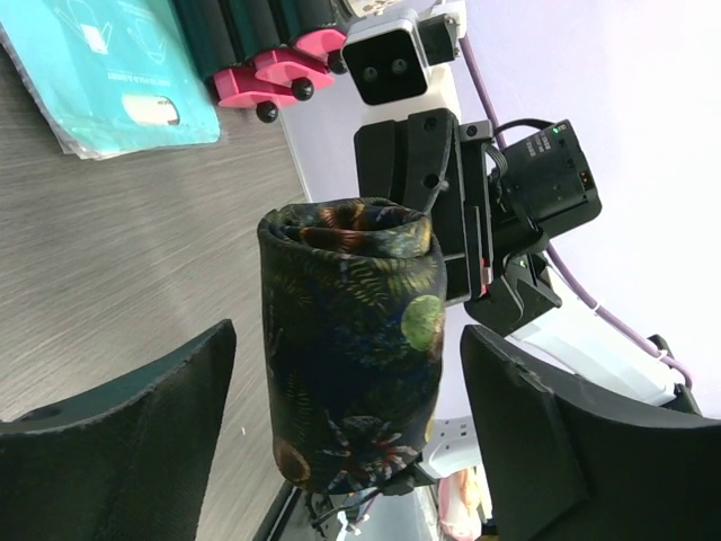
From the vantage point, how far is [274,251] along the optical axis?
0.119 meters

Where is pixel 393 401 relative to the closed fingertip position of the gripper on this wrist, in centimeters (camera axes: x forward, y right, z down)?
(-2.9, 1.2, 1.7)

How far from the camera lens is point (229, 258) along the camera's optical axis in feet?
1.698

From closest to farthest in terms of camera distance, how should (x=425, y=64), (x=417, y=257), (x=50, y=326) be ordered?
(x=417, y=257), (x=425, y=64), (x=50, y=326)

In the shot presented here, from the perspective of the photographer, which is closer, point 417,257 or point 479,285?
point 417,257

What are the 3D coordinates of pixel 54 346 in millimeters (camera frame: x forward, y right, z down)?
(309, -217, 52)

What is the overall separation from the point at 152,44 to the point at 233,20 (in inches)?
3.62

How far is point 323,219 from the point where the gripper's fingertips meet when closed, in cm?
3.8

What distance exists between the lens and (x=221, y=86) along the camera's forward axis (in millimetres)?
522

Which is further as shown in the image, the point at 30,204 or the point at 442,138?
the point at 30,204

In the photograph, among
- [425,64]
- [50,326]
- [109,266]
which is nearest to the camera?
[425,64]

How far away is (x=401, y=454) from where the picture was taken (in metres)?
0.129

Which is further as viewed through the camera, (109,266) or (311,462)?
(109,266)

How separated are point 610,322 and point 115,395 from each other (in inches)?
16.38

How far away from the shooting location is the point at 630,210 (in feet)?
2.245

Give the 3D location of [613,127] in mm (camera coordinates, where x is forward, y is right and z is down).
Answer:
(661, 380, -219)

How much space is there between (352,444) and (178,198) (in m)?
0.404

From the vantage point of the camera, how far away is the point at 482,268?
243 millimetres

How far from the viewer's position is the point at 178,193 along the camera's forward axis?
0.460 m

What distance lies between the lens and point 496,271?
1.062 feet

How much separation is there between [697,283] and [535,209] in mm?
569

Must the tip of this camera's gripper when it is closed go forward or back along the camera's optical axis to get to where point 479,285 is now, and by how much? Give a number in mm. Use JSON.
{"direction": "forward", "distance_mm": 89}

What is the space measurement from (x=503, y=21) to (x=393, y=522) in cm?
86.3

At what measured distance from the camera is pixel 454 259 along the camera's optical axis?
0.774ft

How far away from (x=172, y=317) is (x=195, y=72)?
29.3 centimetres

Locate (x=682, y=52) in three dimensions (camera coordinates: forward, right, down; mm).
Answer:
(604, 443, -304)

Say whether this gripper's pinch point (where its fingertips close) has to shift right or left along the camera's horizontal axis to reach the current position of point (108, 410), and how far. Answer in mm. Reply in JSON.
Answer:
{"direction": "left", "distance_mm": 40}
